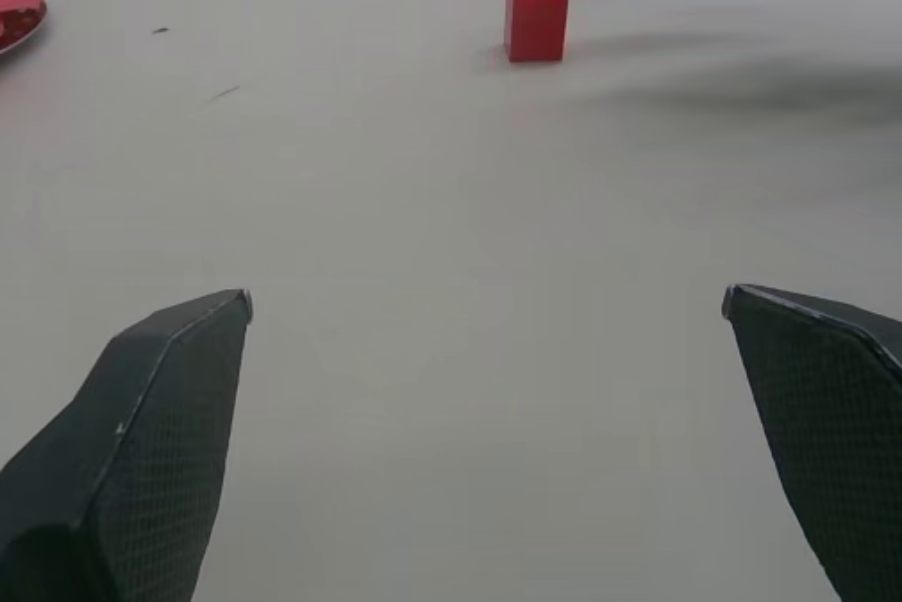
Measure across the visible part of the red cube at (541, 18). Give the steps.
True span ~ 3.3 cm
Endpoints: (506, 18), (567, 18)
Span in pixels = 567 - 506 = 61 px
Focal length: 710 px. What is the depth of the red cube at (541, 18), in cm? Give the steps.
Distance = focal length * true span / span in pixels = 710 * 3.3 / 61 = 38.4 cm
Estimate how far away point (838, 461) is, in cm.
7.5
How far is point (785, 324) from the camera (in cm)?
8.7
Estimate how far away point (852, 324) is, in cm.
7.6
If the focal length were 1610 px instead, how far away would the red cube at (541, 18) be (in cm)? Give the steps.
Distance = focal length * true span / span in pixels = 1610 * 3.3 / 61 = 87.1 cm
